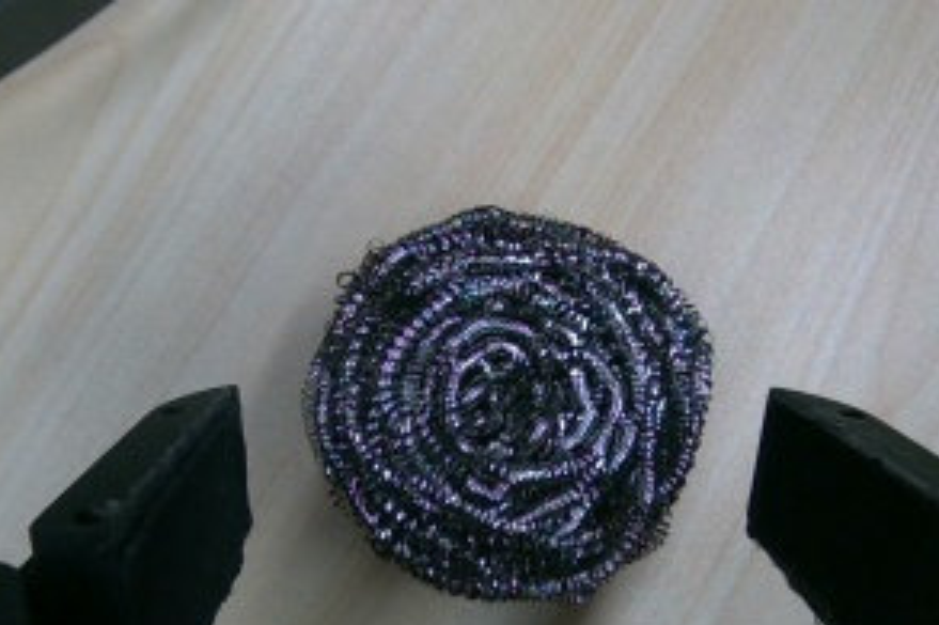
The round steel-wool scourer @ (511, 376) has a width of two inches.
The round steel-wool scourer @ (511, 376) lies at roughly four inches from the camera.
